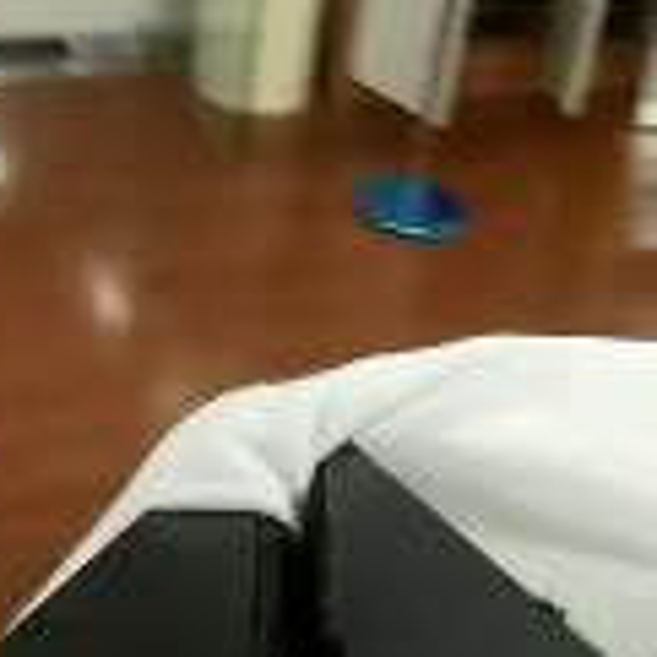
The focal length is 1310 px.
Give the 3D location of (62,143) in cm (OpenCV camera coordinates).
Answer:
(-46.5, -32.3, 226.3)

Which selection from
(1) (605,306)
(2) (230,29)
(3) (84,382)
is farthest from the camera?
(2) (230,29)

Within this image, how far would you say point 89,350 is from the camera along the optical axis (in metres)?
1.774

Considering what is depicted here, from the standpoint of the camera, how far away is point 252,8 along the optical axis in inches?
92.45

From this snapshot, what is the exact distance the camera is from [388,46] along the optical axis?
2.419 m

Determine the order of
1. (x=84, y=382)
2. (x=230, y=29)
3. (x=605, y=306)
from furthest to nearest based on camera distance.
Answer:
(x=230, y=29), (x=605, y=306), (x=84, y=382)

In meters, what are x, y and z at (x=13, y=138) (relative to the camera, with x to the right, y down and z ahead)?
(-0.548, -0.331, 2.252)

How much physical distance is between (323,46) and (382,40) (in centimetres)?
15.2

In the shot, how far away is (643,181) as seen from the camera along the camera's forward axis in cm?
241.0

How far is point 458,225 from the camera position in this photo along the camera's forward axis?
7.171 feet

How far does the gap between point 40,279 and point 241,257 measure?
313 millimetres

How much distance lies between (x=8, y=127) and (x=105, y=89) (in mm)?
246

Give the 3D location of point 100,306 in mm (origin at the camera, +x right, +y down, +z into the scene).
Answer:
(-326, -31, 1866)

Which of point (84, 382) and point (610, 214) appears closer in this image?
point (84, 382)

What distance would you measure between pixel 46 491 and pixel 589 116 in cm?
151.3

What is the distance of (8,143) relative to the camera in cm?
223.6

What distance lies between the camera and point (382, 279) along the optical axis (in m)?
2.026

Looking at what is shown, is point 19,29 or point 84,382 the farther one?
point 19,29

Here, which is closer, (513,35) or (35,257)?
(35,257)

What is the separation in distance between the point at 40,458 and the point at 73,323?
0.983 feet

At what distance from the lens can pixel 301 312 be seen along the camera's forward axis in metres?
1.923

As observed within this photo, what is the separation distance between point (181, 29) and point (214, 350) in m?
1.093

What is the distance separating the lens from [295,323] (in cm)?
189.5
